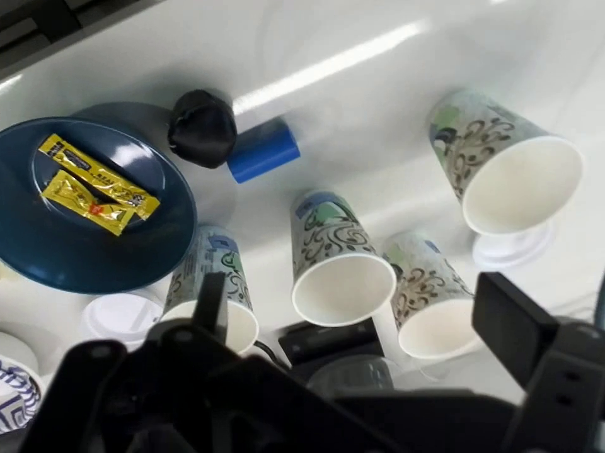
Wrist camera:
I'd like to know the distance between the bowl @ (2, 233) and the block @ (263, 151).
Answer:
about 23.0cm
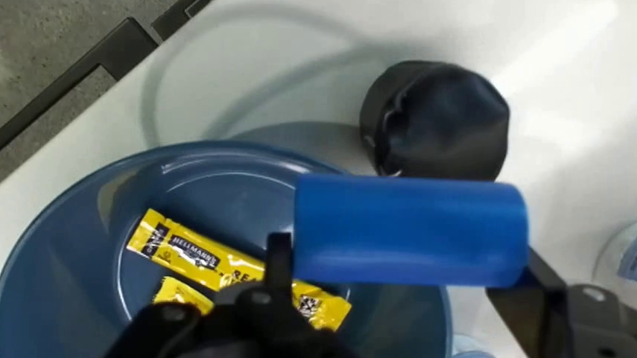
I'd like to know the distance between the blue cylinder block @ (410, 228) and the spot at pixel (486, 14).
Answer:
about 12.7cm
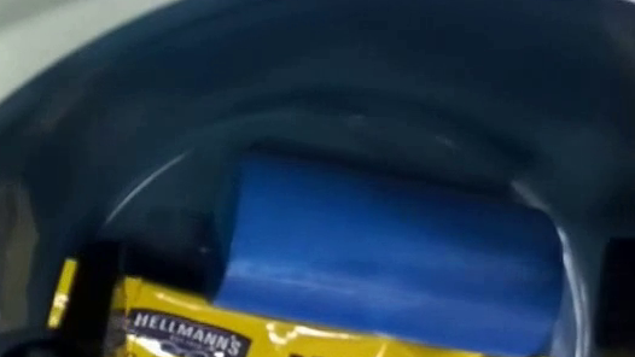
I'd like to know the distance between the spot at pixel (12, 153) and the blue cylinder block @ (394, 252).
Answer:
about 7.0cm
